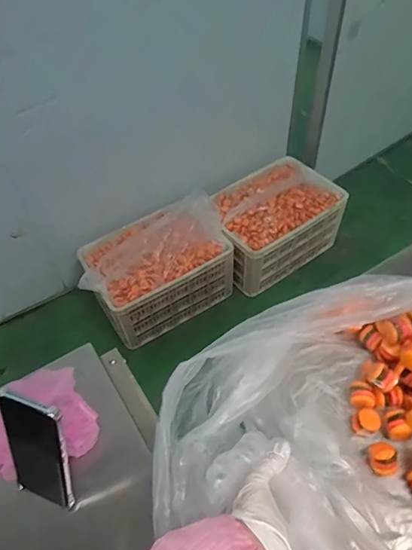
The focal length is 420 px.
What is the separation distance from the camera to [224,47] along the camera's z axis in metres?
1.419

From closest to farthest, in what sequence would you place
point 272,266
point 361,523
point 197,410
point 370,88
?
point 361,523, point 197,410, point 272,266, point 370,88

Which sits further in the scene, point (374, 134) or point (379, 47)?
point (374, 134)

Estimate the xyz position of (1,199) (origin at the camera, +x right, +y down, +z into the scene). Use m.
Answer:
(-0.622, -0.229, 1.267)

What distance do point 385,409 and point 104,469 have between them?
1.301ft

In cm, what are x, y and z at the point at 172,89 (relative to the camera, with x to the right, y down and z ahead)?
(-10.8, -57.5, 134.8)

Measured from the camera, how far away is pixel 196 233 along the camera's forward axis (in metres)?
1.476

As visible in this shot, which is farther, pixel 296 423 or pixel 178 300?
pixel 178 300

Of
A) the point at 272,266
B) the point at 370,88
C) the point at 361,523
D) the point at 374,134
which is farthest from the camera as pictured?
the point at 374,134

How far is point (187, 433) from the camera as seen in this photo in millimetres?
504

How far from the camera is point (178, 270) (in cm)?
143.7

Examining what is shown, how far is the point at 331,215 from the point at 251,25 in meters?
0.697

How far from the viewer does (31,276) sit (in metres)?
1.640

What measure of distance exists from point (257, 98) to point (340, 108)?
0.331 m

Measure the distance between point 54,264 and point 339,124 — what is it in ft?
4.213

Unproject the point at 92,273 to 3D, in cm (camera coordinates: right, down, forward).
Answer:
(-38.7, -0.3, 141.2)

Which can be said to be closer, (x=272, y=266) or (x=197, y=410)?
(x=197, y=410)

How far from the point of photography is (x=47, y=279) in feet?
5.502

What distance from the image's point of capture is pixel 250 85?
160.0 cm

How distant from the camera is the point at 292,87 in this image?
1715mm

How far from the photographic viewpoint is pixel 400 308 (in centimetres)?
47.1

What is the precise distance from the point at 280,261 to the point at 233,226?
225 millimetres

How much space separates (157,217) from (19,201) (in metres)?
0.442
